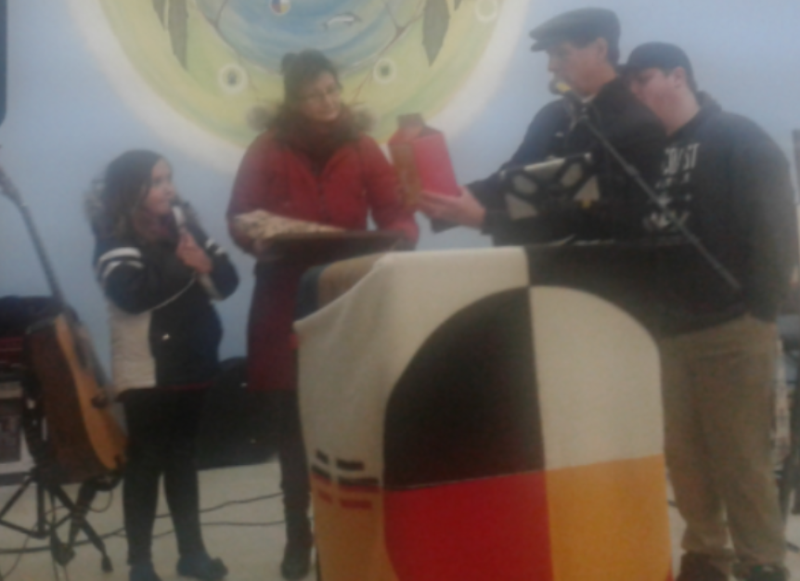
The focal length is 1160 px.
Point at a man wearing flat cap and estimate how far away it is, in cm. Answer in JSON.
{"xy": [569, 136], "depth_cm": 337.3}
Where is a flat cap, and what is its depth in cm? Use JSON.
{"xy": [577, 28], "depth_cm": 364.1}
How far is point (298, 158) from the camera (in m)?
3.853
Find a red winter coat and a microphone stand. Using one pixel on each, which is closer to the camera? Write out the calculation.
Red winter coat: at (309, 202), depth ≈ 383.7 cm
Microphone stand: at (655, 198), depth ≈ 320.0 cm
Comparison: 320.0 < 383.7
Answer: microphone stand
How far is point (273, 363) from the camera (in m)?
3.744
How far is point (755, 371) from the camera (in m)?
3.452
